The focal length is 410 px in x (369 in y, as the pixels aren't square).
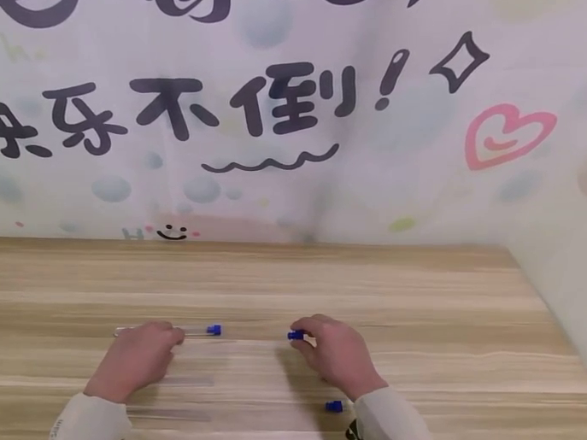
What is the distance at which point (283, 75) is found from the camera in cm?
50.4

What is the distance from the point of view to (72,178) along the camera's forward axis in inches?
23.42

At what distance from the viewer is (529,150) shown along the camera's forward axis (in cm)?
67.4

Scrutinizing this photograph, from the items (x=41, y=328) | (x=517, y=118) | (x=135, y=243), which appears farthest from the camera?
(x=135, y=243)

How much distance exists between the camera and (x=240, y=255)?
73.3 cm

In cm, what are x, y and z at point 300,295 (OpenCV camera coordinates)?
(1.0, 13.8, 67.3)

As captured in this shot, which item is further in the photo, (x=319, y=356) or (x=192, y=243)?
(x=192, y=243)

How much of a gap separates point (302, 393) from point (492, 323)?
0.344 m

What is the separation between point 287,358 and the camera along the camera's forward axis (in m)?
0.588

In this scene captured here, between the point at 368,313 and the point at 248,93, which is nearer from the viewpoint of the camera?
the point at 248,93

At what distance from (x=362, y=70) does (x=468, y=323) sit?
0.458m

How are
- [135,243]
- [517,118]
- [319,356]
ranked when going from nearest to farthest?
[319,356] → [517,118] → [135,243]

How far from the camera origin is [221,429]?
498mm

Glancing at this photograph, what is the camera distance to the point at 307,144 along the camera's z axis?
0.586 meters

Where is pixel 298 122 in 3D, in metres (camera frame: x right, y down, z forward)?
(0.004, -0.142, 0.558)

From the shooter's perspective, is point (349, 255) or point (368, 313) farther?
point (349, 255)

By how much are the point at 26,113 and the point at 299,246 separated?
503 mm

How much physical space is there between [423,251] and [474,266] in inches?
3.53

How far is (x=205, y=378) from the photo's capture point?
1.804 feet

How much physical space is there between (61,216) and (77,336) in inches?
9.29

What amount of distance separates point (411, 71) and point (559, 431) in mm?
551

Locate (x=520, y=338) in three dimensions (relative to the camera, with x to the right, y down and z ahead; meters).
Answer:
(0.349, 0.206, 0.688)

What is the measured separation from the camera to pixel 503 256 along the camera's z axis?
2.679ft
